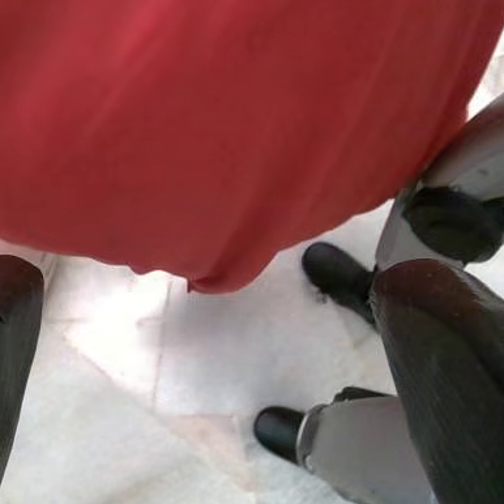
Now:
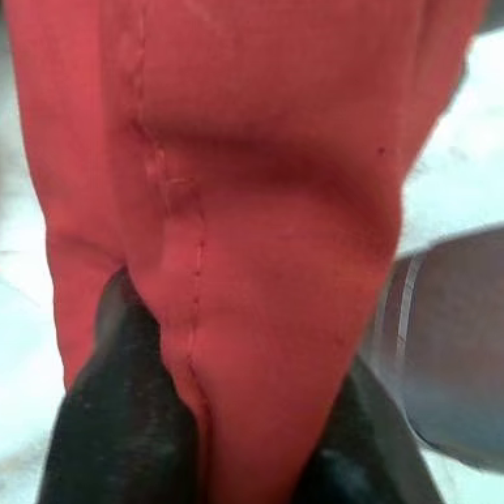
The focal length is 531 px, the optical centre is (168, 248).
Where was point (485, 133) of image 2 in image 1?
out of view
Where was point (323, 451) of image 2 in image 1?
on the gripper
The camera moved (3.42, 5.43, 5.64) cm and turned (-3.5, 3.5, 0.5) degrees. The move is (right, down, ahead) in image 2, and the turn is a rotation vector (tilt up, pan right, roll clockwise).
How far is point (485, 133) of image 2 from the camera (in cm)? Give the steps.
In image 1: out of view, so can't triangulate
Depth by eye ≈ 77.4 cm
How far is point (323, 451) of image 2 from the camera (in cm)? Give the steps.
In image 1: it moves with the camera, so can't triangulate
Depth by eye ≈ 5.4 cm
